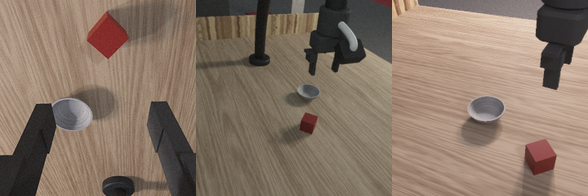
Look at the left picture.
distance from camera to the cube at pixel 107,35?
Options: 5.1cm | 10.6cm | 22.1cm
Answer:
22.1cm
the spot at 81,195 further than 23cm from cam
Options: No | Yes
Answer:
Yes
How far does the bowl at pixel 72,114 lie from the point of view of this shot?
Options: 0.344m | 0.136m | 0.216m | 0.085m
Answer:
0.344m
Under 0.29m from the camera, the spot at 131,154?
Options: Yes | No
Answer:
No
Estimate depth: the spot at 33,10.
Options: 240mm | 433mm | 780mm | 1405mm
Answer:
240mm
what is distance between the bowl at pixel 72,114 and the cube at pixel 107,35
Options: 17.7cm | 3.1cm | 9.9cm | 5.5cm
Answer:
17.7cm
